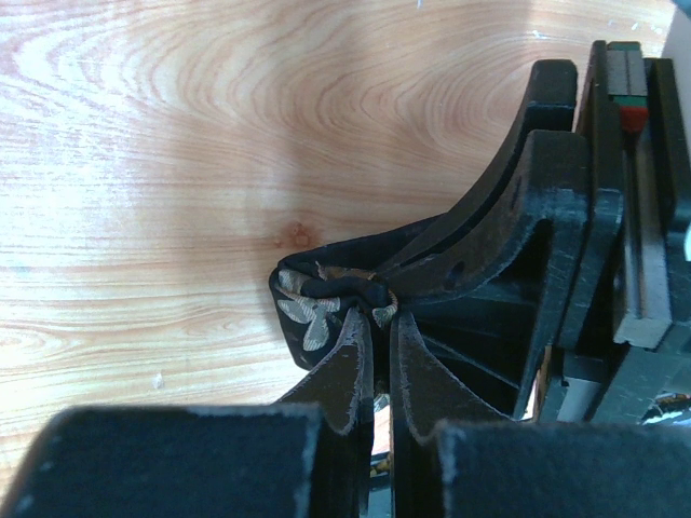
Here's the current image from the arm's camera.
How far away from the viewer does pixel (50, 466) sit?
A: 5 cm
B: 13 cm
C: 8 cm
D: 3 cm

D

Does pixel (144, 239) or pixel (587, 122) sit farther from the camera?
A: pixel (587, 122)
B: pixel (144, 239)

B

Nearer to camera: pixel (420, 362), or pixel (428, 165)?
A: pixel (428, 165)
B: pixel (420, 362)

B

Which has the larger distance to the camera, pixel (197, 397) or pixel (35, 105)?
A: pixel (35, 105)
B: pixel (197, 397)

B

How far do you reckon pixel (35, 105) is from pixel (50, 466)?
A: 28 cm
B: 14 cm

B

